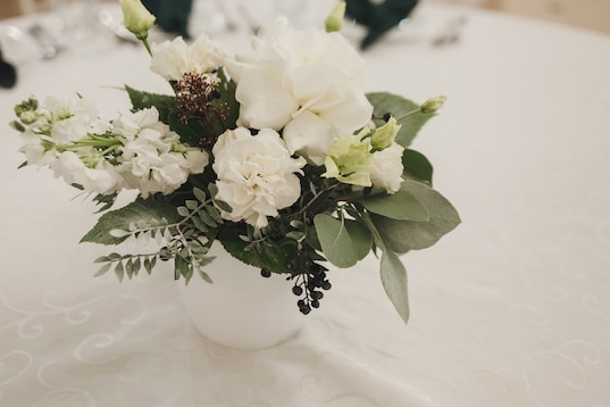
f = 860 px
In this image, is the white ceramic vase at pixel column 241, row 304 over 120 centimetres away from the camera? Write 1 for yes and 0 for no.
0

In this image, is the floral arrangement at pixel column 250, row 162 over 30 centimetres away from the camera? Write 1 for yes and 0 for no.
1

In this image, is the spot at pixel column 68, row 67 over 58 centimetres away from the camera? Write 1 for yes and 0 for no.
1

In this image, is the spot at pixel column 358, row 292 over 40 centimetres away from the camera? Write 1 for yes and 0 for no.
1

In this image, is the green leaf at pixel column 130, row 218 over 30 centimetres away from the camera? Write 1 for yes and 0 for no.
1

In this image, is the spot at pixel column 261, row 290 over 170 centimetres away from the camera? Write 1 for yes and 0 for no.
0

